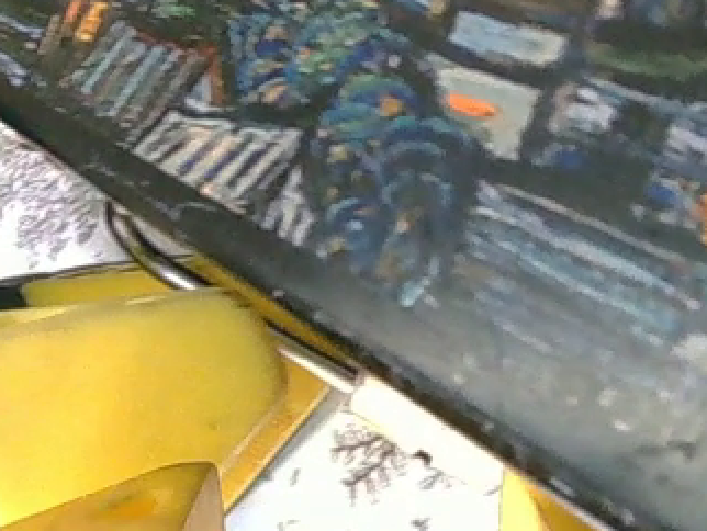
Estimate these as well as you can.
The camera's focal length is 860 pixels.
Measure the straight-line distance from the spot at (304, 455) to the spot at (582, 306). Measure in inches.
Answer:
4.5
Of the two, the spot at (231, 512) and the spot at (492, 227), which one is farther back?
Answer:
spot at (231, 512)
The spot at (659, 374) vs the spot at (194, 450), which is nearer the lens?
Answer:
spot at (659, 374)
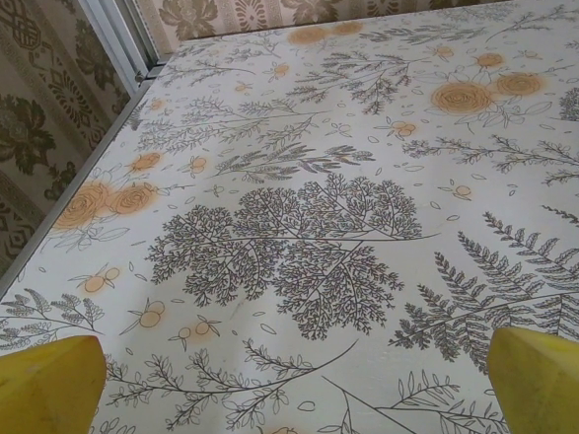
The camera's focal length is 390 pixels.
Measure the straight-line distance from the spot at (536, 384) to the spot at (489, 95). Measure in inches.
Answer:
9.6
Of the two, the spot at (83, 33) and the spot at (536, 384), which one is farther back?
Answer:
spot at (83, 33)
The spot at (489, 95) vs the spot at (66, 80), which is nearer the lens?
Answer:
spot at (489, 95)
